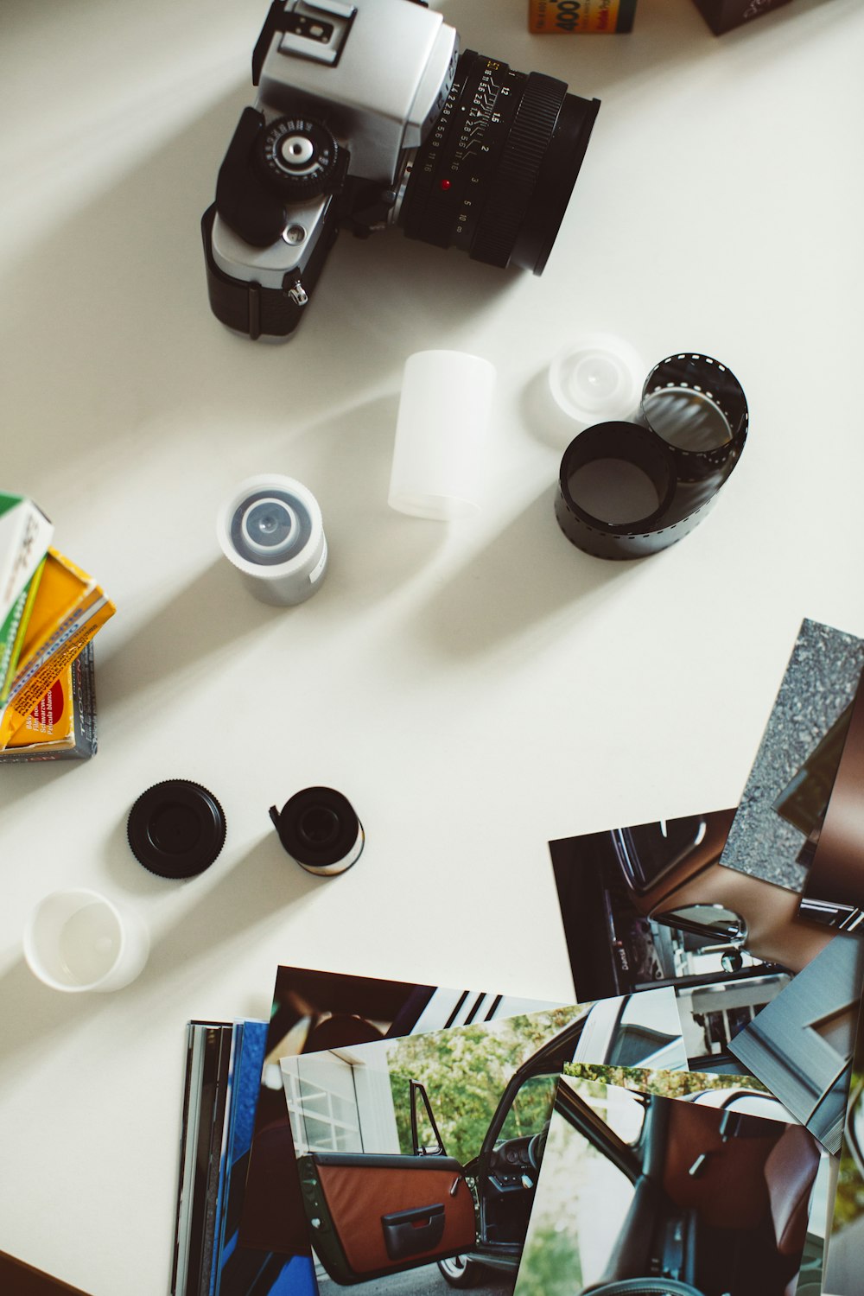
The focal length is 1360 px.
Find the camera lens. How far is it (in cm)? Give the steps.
Position in the image: (498, 163)
Edge pixels: (464, 249), (539, 73)
Span in the image = √((539 − 464)² + (249 − 73)²) = 191 px
Physical span ≈ 6.0 cm
Distance = focal length × physical span / span in the image = 1360 × 6.0 / 191 = 42.7 cm
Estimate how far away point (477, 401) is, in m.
0.435
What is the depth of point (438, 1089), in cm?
42.1
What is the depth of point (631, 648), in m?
0.439
